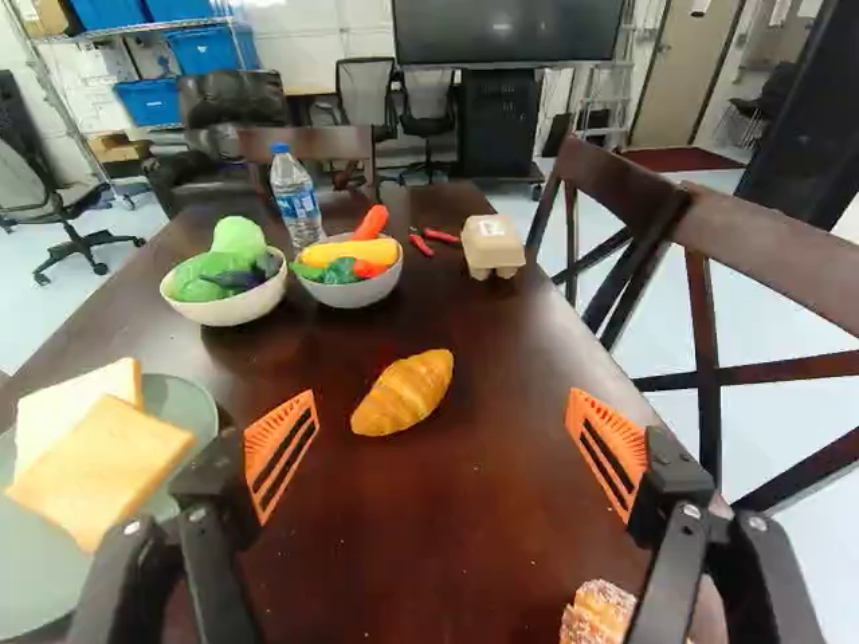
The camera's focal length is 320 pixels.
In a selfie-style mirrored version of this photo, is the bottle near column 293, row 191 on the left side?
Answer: No
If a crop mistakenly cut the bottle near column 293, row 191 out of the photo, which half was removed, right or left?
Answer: Left
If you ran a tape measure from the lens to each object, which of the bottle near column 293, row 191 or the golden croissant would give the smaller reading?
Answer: The golden croissant
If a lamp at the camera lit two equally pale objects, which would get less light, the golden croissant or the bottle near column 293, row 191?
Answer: The bottle
